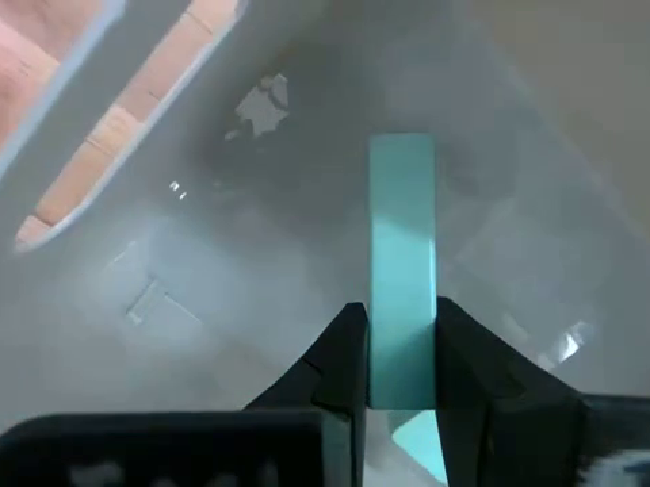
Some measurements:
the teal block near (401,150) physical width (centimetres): 1.4
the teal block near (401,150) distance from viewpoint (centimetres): 9.9
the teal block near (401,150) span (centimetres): 5.9
